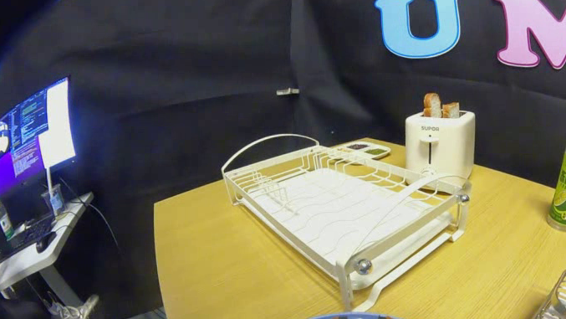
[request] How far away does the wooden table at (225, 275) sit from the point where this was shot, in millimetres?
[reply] 363 mm
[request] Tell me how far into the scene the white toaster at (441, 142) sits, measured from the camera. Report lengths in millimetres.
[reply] 441 mm
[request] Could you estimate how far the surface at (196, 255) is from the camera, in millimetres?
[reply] 429 mm
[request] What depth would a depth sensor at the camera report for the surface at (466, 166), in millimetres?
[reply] 458 mm
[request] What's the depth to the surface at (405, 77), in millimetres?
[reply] 787 mm
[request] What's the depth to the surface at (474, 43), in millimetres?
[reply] 556 mm
